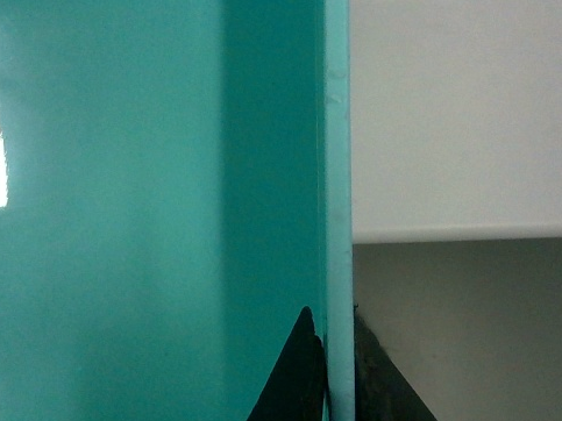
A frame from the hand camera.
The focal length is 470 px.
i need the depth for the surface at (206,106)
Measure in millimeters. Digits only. 184
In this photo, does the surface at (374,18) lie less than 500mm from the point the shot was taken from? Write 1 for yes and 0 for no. 1
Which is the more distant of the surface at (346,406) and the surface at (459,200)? surface at (459,200)
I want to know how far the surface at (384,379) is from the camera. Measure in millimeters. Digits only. 76
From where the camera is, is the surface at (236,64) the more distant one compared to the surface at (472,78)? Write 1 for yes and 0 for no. 0
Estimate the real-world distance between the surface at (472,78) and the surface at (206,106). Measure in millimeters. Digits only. 159
